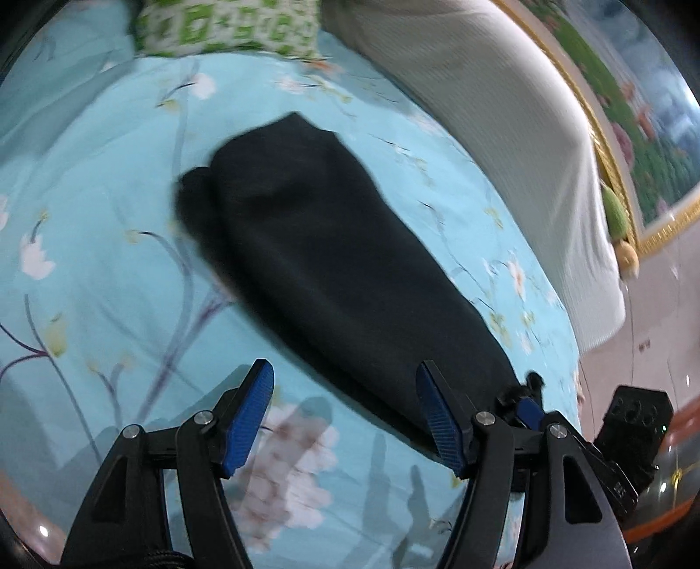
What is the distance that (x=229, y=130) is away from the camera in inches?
6.47

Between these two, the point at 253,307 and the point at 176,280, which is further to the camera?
the point at 253,307

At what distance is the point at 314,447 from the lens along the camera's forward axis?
0.12m

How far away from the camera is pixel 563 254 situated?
58.0 cm

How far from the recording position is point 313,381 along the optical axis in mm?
140

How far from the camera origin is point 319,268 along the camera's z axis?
149mm

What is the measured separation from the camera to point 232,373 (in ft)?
0.38

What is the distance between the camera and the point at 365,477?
134mm

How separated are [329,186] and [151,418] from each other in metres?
0.16

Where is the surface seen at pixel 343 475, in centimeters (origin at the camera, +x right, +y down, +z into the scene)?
(-0.1, 10.1, 12.7)

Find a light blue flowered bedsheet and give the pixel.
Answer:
(109,210)

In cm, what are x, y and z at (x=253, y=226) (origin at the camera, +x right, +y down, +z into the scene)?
(-4.6, -3.5, 12.9)

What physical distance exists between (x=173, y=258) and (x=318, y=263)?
3.12 inches

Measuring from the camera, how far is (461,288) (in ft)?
1.03

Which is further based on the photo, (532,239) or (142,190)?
(532,239)

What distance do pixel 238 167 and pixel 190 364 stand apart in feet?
0.33

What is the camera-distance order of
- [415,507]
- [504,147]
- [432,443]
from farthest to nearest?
[504,147] → [432,443] → [415,507]

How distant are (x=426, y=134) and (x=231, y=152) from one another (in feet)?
1.45
